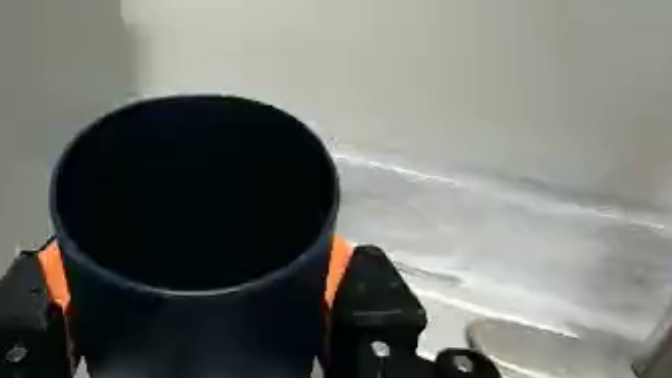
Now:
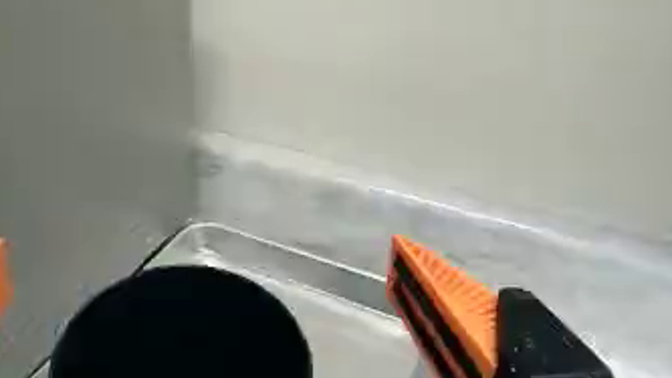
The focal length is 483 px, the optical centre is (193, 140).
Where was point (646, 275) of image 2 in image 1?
[485, 201]
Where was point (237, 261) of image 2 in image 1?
hidden
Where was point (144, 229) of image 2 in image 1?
hidden
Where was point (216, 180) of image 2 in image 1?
hidden
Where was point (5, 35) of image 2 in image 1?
out of view
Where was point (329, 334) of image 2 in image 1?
hidden
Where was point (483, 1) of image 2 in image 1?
out of view
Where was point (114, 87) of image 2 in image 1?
[51, 57]
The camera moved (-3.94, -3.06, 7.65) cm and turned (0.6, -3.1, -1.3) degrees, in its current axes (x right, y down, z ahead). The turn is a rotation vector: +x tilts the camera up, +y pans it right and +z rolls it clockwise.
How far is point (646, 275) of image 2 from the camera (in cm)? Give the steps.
Match in image 1: (485, 201)
Lens distortion: too large to triangulate
Depth: about 32.9 cm
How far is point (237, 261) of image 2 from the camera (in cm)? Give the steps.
Match in image 1: hidden, so can't triangulate
Depth: about 45.9 cm
